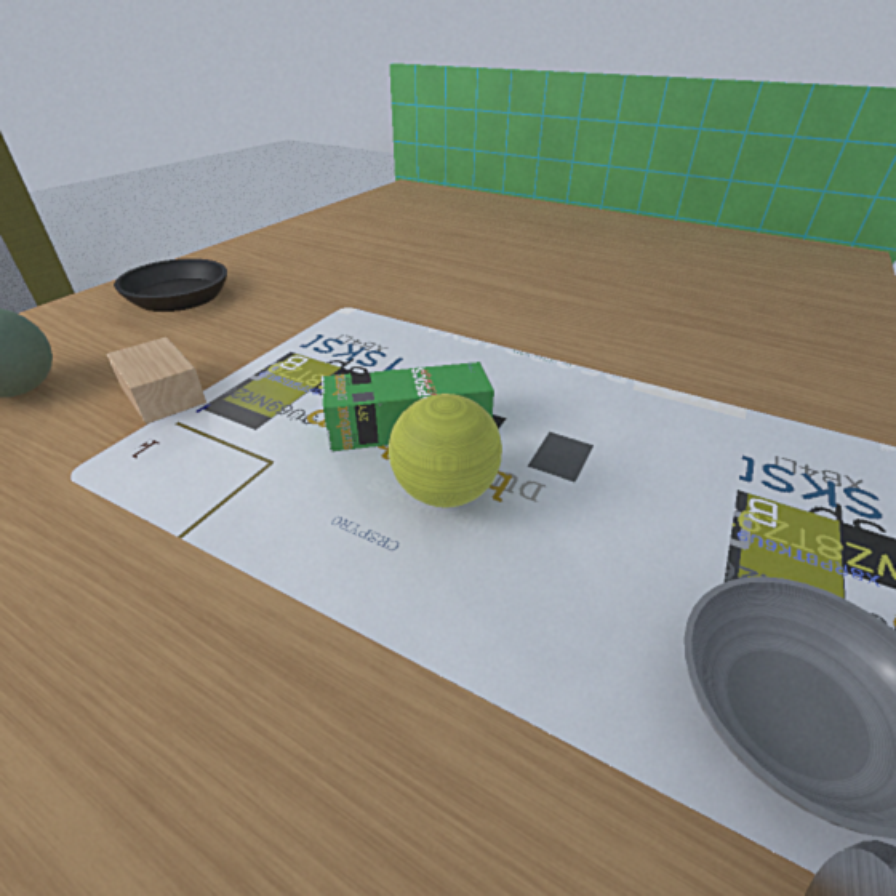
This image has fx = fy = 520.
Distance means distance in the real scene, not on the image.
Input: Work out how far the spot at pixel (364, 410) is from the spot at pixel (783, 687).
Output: 26 cm
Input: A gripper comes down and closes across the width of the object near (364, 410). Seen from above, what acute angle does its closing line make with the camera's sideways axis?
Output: 78 degrees
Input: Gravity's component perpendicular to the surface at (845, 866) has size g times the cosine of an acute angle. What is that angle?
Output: 90 degrees
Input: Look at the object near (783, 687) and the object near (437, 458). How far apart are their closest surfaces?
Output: 12 cm
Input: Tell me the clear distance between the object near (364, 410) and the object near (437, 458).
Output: 2 cm
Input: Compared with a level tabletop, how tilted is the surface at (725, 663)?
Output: 21 degrees
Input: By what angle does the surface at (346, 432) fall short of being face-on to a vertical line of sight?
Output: 90 degrees
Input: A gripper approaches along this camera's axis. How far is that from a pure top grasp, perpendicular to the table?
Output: 51 degrees
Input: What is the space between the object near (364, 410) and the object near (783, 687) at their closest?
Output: 18 cm
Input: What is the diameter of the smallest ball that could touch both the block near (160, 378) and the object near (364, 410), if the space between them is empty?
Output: 10 cm
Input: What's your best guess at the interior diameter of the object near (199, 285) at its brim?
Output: 10 cm
